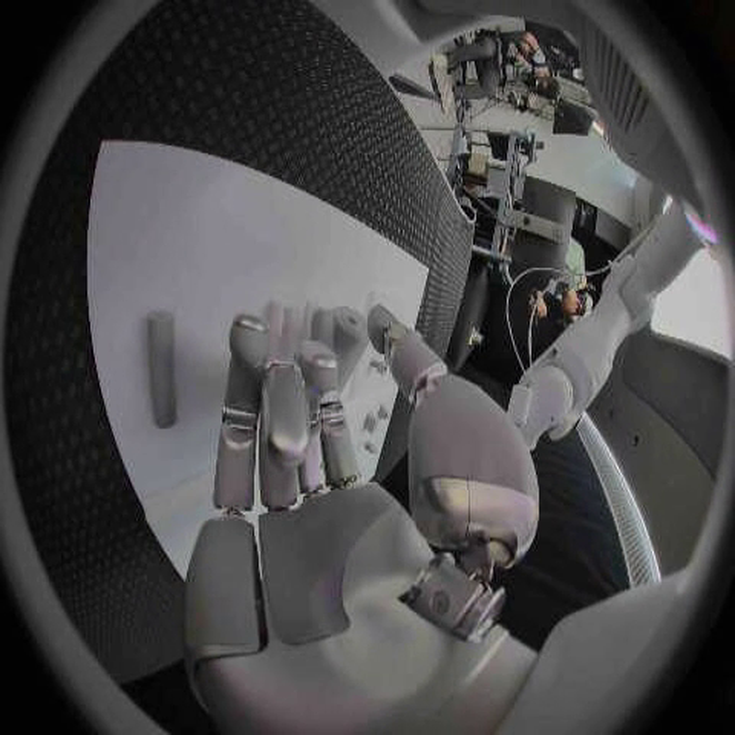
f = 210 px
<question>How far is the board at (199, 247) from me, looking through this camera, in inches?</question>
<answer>3.3 inches</answer>
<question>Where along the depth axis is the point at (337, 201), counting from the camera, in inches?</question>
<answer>5.9 inches</answer>
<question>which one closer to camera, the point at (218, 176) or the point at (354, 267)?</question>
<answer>The point at (218, 176)</answer>
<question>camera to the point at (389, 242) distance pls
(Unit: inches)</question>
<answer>8.4 inches</answer>
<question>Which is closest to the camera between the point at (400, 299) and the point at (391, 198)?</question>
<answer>The point at (391, 198)</answer>
